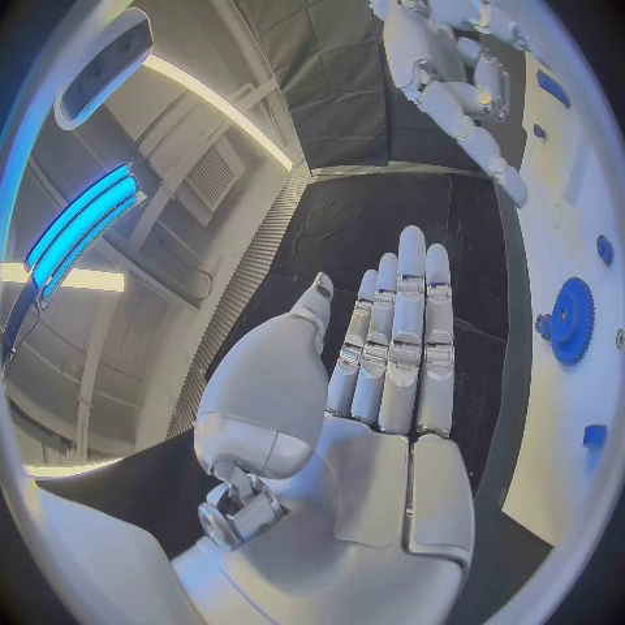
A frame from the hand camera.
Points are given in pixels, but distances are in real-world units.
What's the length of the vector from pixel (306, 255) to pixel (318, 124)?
approx. 79.3cm
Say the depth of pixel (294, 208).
approx. 134.0cm
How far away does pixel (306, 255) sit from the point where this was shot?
approx. 104.8cm
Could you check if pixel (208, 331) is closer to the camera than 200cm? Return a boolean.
true
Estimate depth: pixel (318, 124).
approx. 97.0cm
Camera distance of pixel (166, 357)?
approx. 144.7cm
